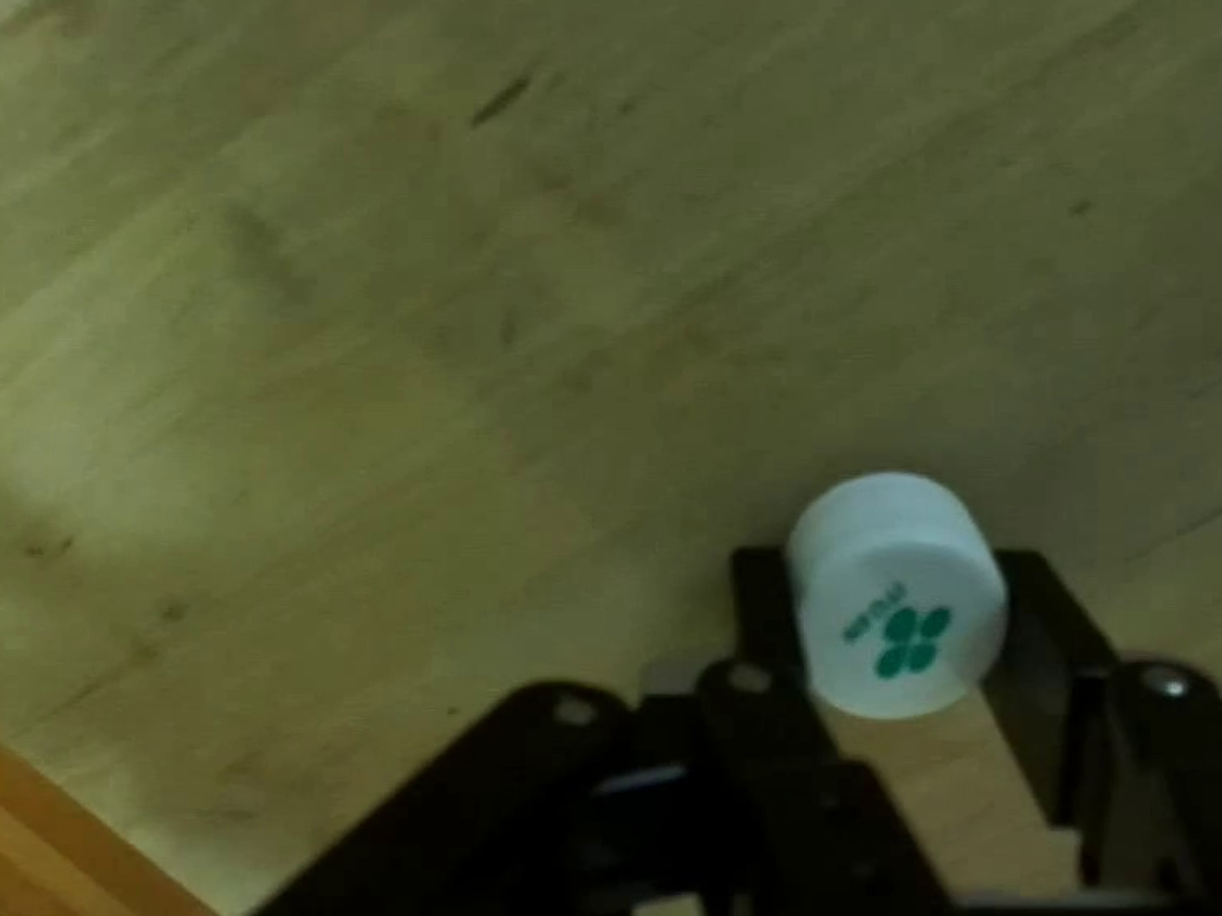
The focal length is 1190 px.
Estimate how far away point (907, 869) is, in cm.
9.1
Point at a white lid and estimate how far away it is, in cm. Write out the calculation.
Location: (897, 580)
Edge pixels: (876, 473), (923, 713)
Size in the image = √((923 − 876)² + (713 − 473)²) = 245 px
Actual size ≈ 3.3 cm
Depth = focal length × actual size / size in the image = 1190 × 3.3 / 245 = 16.0 cm
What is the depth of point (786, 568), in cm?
15.8
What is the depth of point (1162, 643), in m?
0.180
